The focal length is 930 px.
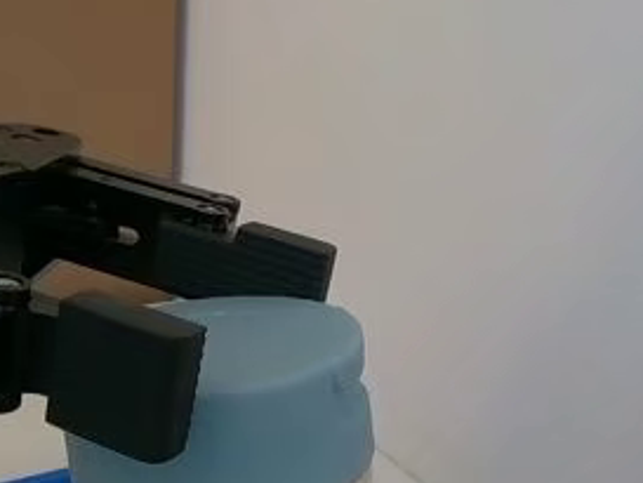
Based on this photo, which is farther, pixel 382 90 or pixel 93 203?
pixel 382 90

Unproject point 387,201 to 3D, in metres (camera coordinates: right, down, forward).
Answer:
(0.042, -0.025, 0.626)

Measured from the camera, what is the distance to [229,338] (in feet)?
0.45

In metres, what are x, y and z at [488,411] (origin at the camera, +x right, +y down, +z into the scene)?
(0.101, 0.104, 0.567)

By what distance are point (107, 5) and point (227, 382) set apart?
28.34 inches

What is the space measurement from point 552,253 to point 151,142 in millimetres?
448

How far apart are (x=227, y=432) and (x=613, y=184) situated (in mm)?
394

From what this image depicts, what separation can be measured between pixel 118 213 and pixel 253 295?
32 mm

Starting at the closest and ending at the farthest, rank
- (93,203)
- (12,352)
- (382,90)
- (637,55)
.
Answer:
(12,352) → (93,203) → (637,55) → (382,90)

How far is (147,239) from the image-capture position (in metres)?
0.18

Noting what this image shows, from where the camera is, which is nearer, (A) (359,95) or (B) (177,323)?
(B) (177,323)

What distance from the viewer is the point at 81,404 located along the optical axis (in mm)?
119

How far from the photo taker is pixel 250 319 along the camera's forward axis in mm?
143

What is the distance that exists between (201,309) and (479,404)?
45.0 cm

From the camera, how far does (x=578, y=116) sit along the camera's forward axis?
491mm

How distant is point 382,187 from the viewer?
62.9 centimetres

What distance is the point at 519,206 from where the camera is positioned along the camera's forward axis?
531 mm

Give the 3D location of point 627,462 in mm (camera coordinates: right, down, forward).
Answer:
(158, 116, 485)

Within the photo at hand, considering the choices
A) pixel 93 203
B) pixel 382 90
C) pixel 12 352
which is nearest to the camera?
pixel 12 352

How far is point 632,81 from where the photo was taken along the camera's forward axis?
463 millimetres

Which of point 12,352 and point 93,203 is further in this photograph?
point 93,203

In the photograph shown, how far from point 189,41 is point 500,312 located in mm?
414

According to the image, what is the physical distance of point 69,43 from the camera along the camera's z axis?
0.78 meters
